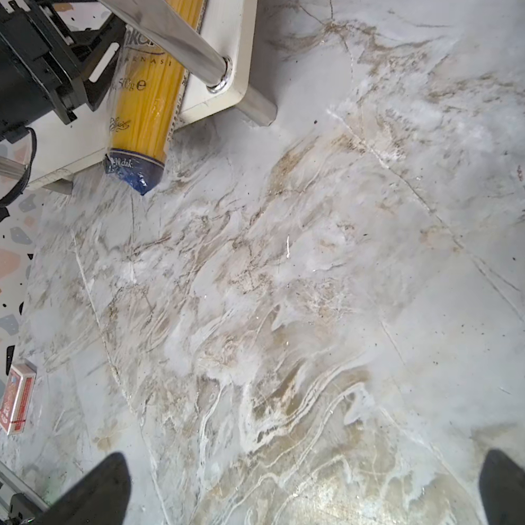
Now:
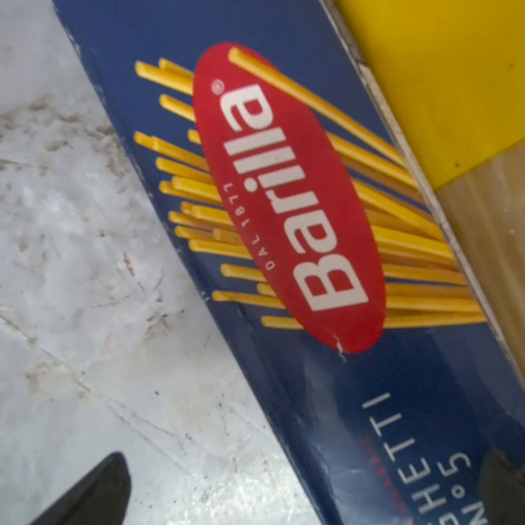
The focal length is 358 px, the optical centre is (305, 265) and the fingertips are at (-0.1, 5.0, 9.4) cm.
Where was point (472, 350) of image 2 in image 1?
out of view
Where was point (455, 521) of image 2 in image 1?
out of view
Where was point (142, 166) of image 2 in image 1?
out of view
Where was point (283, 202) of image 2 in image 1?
out of view
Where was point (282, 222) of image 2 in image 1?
out of view
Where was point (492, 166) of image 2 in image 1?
out of view
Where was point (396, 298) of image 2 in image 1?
out of view
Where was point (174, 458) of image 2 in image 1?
[513, 305]
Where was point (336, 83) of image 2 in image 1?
out of view
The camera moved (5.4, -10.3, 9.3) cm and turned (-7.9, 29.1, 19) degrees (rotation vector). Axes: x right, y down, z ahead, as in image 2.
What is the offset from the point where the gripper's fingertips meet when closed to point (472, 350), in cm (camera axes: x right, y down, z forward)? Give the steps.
In image 1: out of view, so can't triangulate
Depth ≈ 9.2 cm
Right of the camera = (x - centre x) · depth / focal length = (472 - 305) · 9.2 / 358 = 4.3 cm
Down from the camera = (y - centre y) · depth / focal length = (350 - 265) · 9.2 / 358 = 2.2 cm
Offset = (right, down, depth) - fingertips = (4.3, 2.2, 9.2) - (-0.1, 5.0, 9.4) = (4.4, -2.8, -0.2) cm
Between the fingers? no
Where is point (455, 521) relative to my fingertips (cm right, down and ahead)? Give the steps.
In image 1: out of view, so can't triangulate
Depth ≈ 9.5 cm
Right of the camera ≈ 4.0 cm
Down from the camera ≈ 6.3 cm
Offset = (right, down, depth) - fingertips = (4.0, 6.3, 9.5) - (-0.1, 5.0, 9.4) = (4.1, 1.3, 0.1) cm
Between the fingers? maybe
